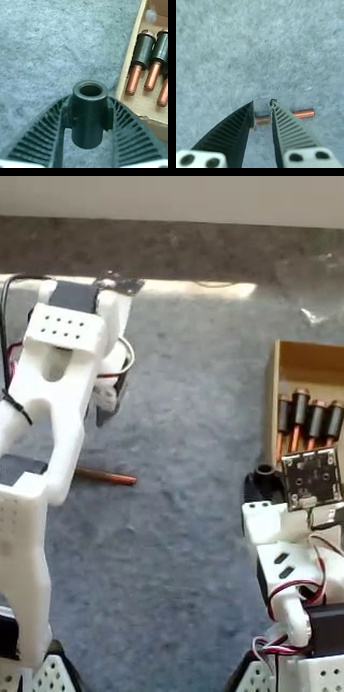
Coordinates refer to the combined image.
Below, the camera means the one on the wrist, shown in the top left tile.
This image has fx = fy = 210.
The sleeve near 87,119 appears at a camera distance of 11 cm.
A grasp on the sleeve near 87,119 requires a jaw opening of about 2 cm.
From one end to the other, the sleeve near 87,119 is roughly 4 cm.
